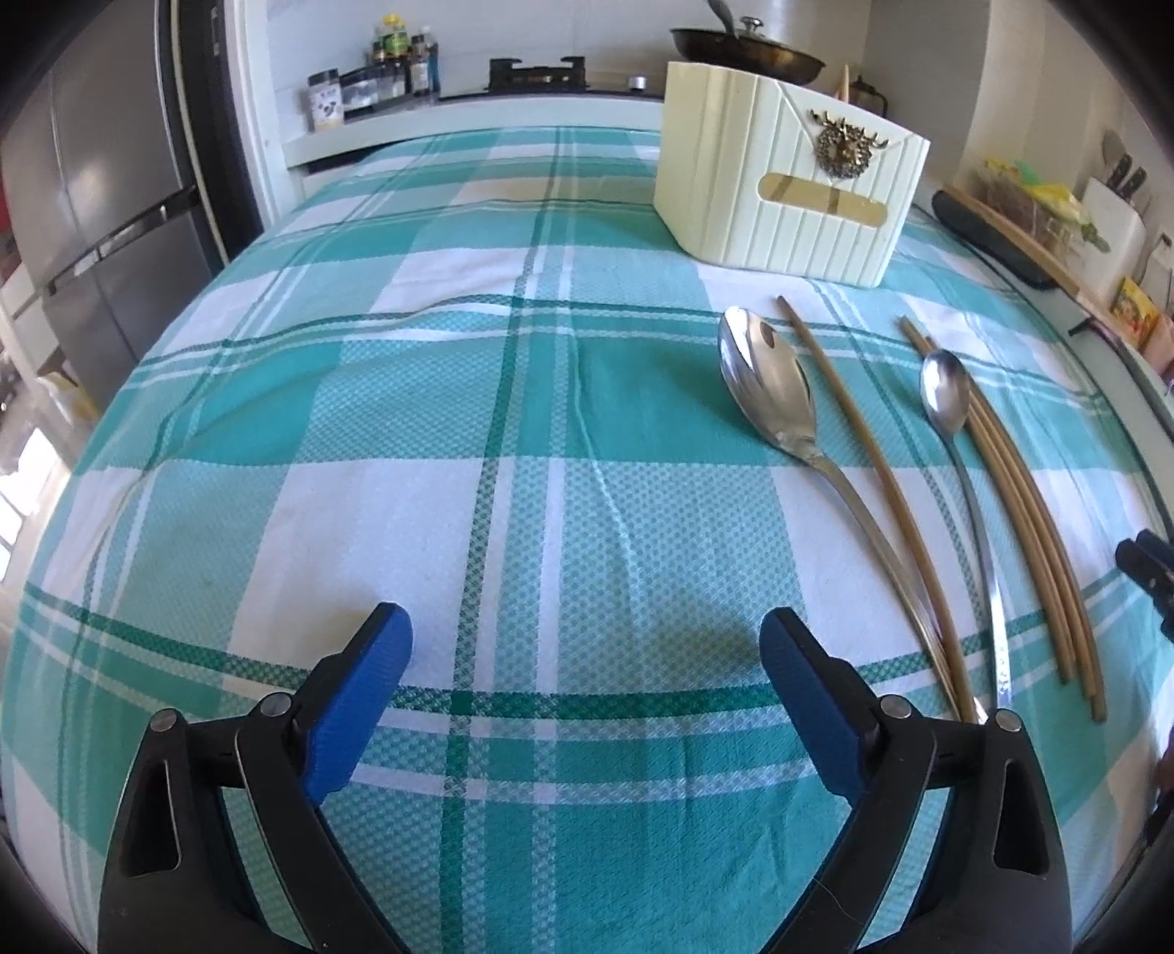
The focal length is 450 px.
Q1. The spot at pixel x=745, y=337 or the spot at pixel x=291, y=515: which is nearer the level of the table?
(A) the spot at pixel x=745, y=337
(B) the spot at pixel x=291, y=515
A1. (B) the spot at pixel x=291, y=515

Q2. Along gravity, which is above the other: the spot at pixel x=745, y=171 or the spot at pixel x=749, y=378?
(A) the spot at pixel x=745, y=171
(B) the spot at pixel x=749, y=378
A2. (A) the spot at pixel x=745, y=171

